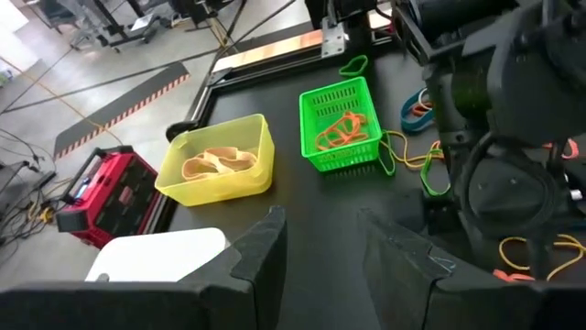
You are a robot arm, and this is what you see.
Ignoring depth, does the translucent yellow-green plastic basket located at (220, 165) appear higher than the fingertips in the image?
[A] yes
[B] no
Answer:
[A]
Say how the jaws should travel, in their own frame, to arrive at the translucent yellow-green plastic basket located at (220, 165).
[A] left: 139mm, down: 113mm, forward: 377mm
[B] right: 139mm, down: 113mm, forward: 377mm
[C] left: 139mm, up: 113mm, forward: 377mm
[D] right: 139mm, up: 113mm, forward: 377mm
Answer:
[A]
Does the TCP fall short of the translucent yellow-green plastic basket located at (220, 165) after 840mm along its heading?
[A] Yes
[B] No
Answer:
[B]
